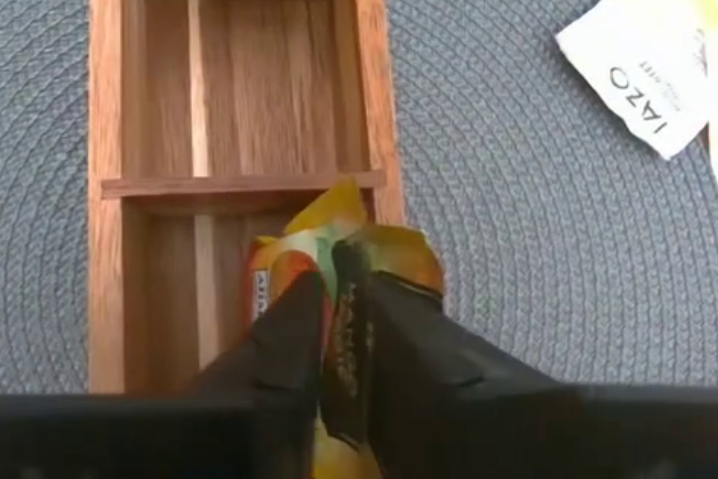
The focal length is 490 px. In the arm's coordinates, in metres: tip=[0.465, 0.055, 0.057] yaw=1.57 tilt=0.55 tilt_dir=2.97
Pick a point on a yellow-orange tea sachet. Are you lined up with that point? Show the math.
Yellow-orange tea sachet: pixel (333, 237)
Spot straight below the gripper: (310, 295)
Offset right in the image ≈ -0.002 m
Offset up in the image ≈ 0.012 m
Image right, in the arm's axes = (cos(yaw), sin(yaw)) = (cos(1.57), sin(1.57)) = (0.001, 1.000)
Image up, in the arm's axes = (-sin(yaw), cos(yaw)) = (-1.000, 0.001)
Move = offset right × image right + offset up × image up = -0.002 × (0.001, 1.000) + 0.012 × (-1.000, 0.001) = (-0.012, -0.002) m
Target = tip + move = (0.465, 0.055) + (-0.012, -0.002) = (0.453, 0.053) m
Distance to move = √((-0.012)² + (-0.002)²) = 0.012 m
Lined up (within 0.02 m)? 0.012 < 0.02, so yes
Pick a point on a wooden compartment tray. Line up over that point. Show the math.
Wooden compartment tray: pixel (113, 114)
Spot straight below the gripper: (310, 295)
Offset right in the image ≈ -0.056 m
Offset up in the image ≈ 0.044 m
Image right, in the arm's axes = (cos(yaw), sin(yaw)) = (cos(1.57), sin(1.57)) = (0.001, 1.000)
Image up, in the arm's axes = (-sin(yaw), cos(yaw)) = (-1.000, 0.001)
Move = offset right × image right + offset up × image up = -0.056 × (0.001, 1.000) + 0.044 × (-1.000, 0.001) = (-0.044, -0.056) m
Target = tip + move = (0.465, 0.055) + (-0.044, -0.056) = (0.421, -0.001) m
Distance to move = √((-0.044)² + (-0.056)²) = 0.071 m
Lined up to begin with (within 0.02 m)? 0.071 ≥ 0.02, so no
